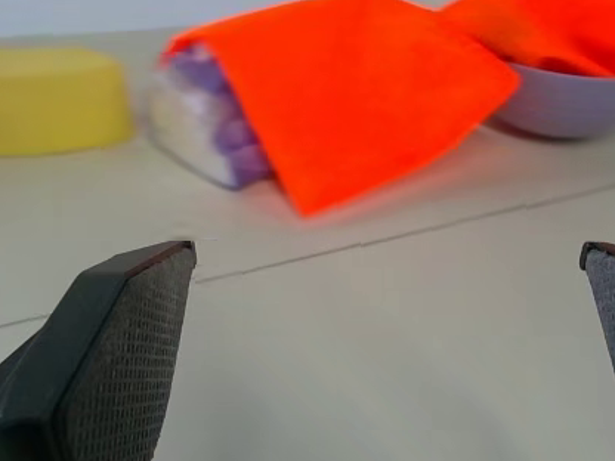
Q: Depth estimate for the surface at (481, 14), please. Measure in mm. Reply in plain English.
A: It's about 341 mm away.
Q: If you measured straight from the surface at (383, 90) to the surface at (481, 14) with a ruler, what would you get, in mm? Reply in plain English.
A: I'd say 78 mm.
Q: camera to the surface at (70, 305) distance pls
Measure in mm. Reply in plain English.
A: Looks like 72 mm.
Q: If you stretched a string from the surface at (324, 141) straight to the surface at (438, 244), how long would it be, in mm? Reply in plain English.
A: Around 82 mm, point to point.
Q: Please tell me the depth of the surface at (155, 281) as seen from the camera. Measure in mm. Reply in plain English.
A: It's 86 mm away.
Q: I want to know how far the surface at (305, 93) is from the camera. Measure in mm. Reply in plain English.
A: Somewhere near 317 mm.
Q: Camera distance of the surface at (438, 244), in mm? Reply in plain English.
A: Its depth is about 288 mm.
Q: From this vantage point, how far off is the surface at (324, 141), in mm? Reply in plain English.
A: The depth is 313 mm.
